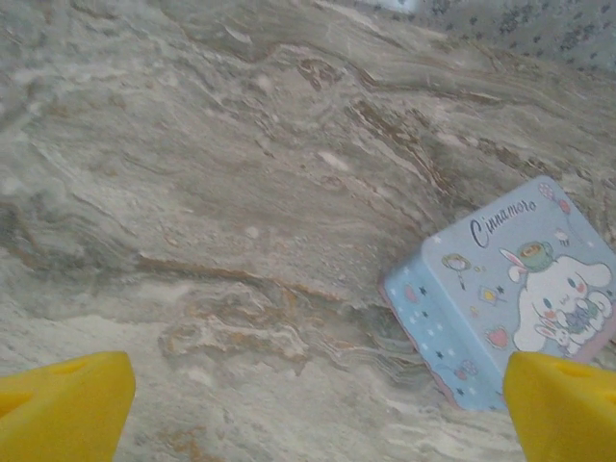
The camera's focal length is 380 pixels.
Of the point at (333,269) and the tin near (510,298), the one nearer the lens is the tin near (510,298).
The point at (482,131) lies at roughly 453 mm from the camera.
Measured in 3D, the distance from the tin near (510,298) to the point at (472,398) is 78 mm.
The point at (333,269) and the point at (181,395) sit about 147 mm from each other.
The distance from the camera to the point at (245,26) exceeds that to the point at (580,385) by 341 mm.
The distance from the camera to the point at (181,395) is 244 mm.
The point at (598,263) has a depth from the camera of 298 mm.
